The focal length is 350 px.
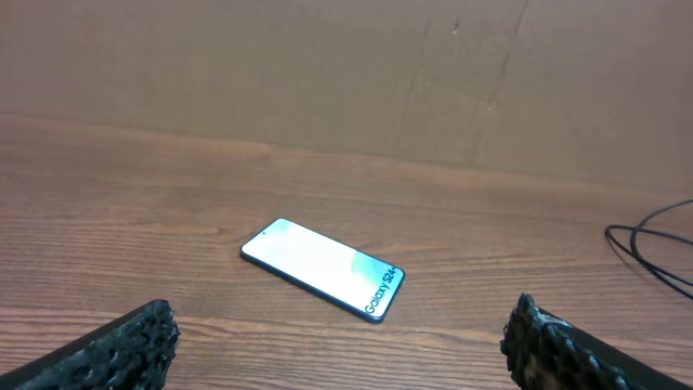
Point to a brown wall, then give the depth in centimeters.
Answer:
[347, 75], 57.0 centimeters

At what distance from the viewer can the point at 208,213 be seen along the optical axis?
41.0cm

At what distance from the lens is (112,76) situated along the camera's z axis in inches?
21.45

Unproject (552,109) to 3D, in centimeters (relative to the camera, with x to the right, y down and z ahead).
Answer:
(36.6, -15.3, 62.3)

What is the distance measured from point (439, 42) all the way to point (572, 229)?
0.349 metres

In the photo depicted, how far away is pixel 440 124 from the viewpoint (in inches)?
24.47

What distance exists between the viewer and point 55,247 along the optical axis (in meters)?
0.327

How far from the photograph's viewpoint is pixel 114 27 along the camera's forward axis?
1.678ft

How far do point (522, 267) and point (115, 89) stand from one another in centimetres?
64.5

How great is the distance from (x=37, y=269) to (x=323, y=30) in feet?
1.495

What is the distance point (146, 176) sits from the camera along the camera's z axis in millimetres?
459

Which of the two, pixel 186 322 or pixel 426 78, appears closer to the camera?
pixel 186 322

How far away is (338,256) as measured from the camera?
0.366m

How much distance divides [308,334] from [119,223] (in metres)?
0.240

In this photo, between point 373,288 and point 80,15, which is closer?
point 373,288

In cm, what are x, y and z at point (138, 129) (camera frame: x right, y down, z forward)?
(-34.6, -10.9, 57.7)

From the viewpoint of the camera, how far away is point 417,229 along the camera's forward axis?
0.451m

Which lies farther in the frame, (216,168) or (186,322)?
(216,168)
